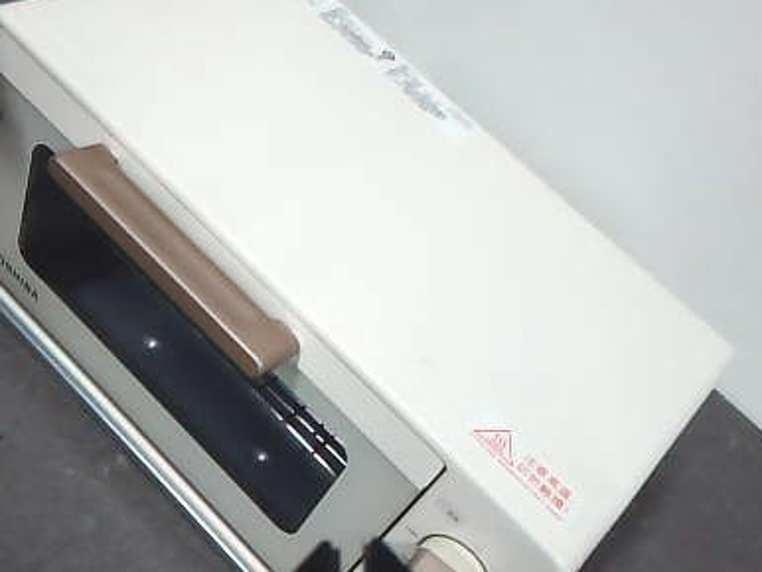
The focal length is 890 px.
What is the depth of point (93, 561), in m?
0.487
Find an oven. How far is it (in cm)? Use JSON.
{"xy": [354, 237], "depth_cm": 41.5}
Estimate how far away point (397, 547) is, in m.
0.400
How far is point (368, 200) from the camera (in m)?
0.438
